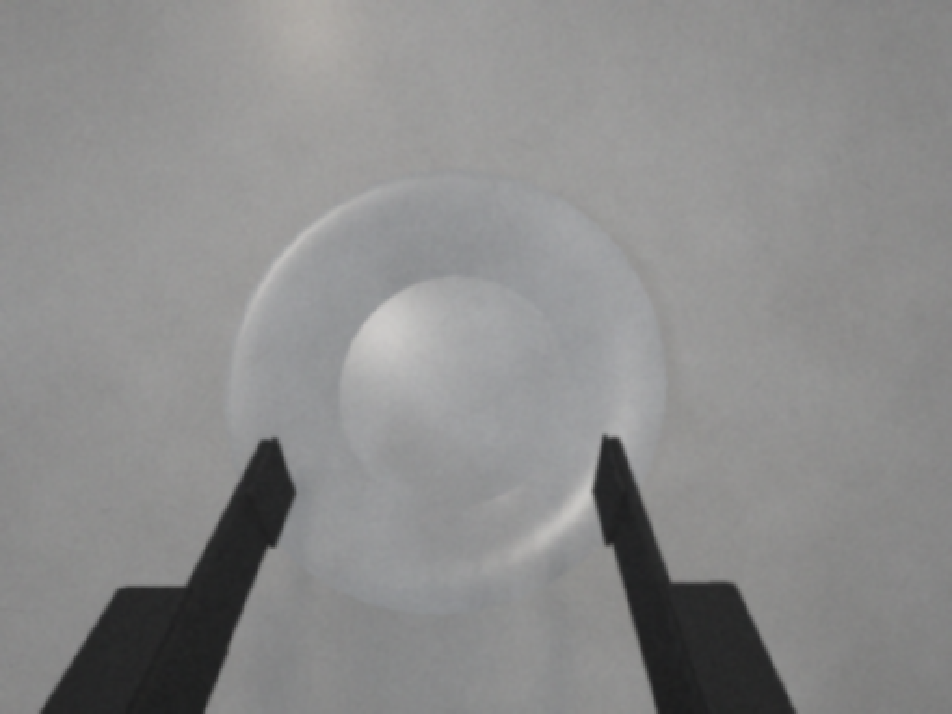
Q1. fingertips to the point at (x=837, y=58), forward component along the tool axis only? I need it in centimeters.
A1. Estimated 15 cm.

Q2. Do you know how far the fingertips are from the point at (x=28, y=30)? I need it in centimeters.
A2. I'd put it at 18 cm.

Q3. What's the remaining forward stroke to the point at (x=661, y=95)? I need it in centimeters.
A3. 12 cm forward.

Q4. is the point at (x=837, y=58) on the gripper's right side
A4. Yes.

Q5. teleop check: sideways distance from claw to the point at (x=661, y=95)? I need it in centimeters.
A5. 8 cm right, more or less.

